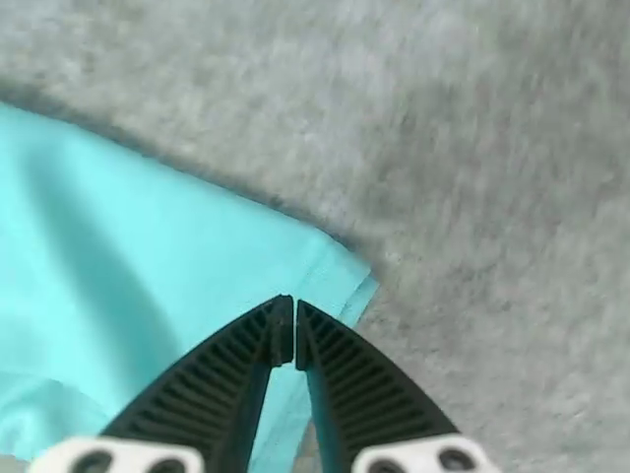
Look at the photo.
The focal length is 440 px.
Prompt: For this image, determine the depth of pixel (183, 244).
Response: Approx. 159 millimetres.

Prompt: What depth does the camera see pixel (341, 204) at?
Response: Approx. 165 millimetres.

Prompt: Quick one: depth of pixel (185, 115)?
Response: Approx. 153 millimetres.

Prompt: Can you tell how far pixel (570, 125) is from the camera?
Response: Approx. 158 millimetres.

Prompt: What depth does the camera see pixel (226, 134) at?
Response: Approx. 155 millimetres.

